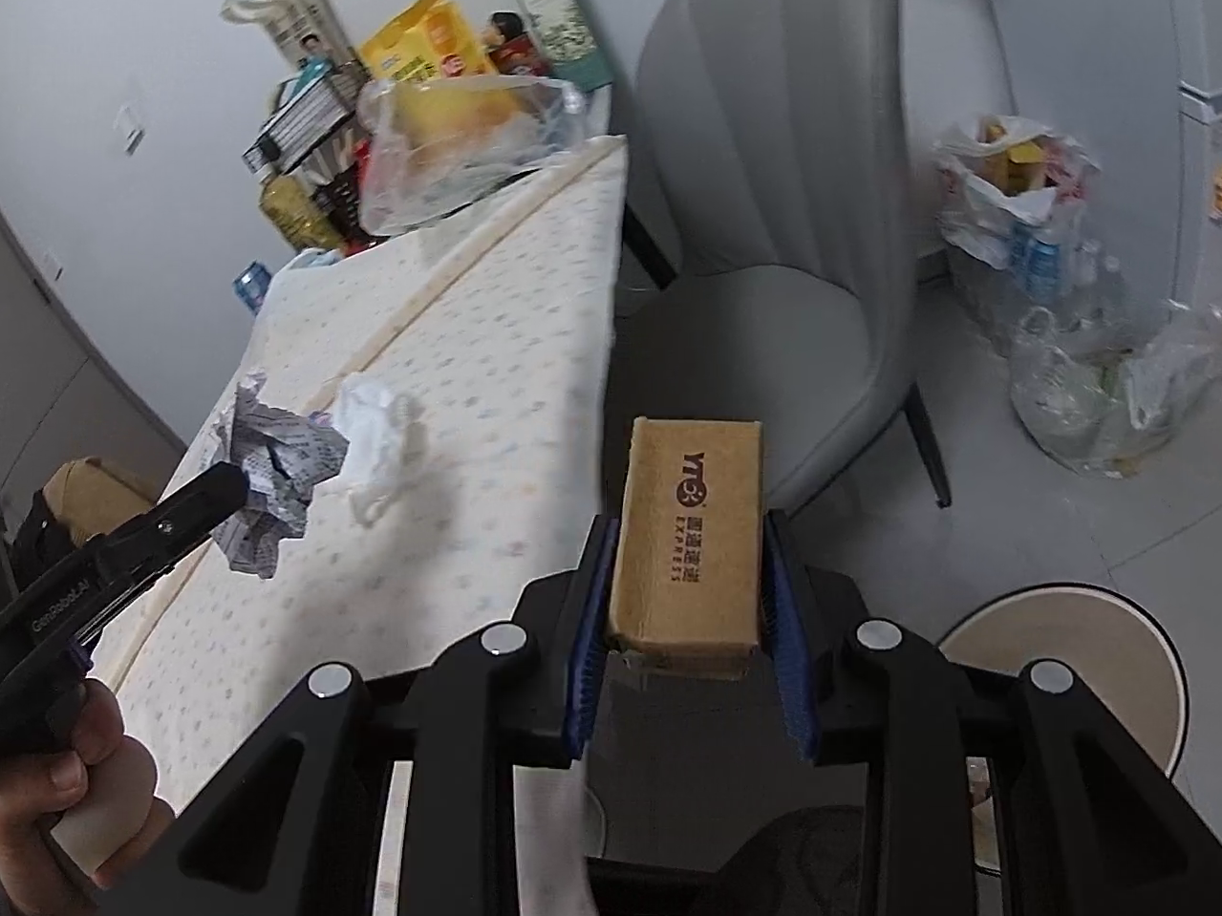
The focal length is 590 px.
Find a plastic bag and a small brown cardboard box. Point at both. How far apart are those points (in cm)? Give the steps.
Plastic bag: pixel (447, 142), depth: about 52.3 cm
Small brown cardboard box: pixel (692, 513), depth: about 10.6 cm
Offset in the image plane: about 35.4 cm
Depth offset = 52.3 - 10.6 = 41.7 cm
Total distance = sqrt(offset in the image plane^2 + depth offset^2) = sqrt(35.4^2 + 41.7^2) = 54.7 cm
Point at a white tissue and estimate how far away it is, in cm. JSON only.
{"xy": [368, 414], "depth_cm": 31.1}
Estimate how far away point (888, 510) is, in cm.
95.6
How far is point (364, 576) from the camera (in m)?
0.257
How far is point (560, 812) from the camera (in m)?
0.166
